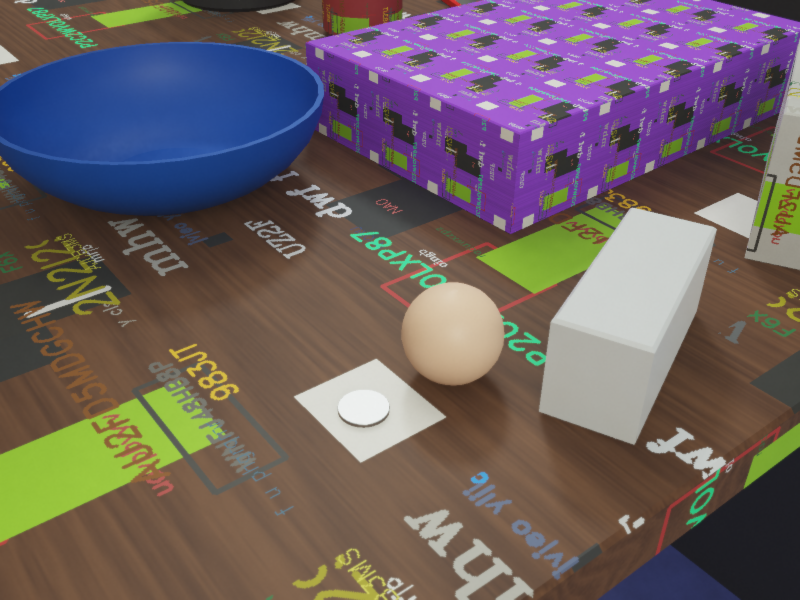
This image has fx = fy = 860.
From the bowl located at (158, 124), how far is the box located at (548, 94)? -> Approx. 0.237 m
Looking at this photo, what's the depth of the bowl located at (158, 124)? -> Approx. 0.527 m
I need to know which of the box located at (548, 94) and the block located at (625, 324) is farther from the camera. -> The box
What's the distance to the ball located at (452, 333) from the camera position? -> Approx. 0.316 m
Could you figure out which of pixel (666, 294) and pixel (79, 135) is farther away? -> Pixel (79, 135)
